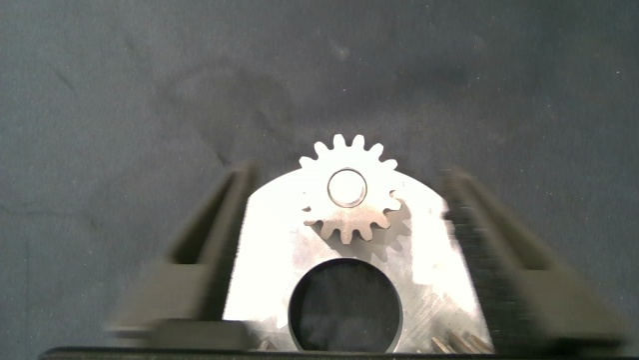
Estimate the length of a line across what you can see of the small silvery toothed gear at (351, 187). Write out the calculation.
Real size ≈ 3.7 cm
Edge pixels: (305, 192), (393, 184)
Size in the image = sqrt((393 - 305)^2 + (192 - 184)^2) = 88 px
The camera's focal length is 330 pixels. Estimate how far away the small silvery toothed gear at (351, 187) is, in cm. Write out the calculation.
Depth = focal length * real size / size in the image = 330 * 3.7 / 88 = 13.9 cm
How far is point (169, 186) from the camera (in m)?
0.157
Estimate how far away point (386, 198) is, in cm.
13.6
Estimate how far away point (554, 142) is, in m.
0.158
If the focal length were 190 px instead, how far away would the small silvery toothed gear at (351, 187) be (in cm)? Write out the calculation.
Depth = focal length * real size / size in the image = 190 * 3.7 / 88 = 8.0 cm
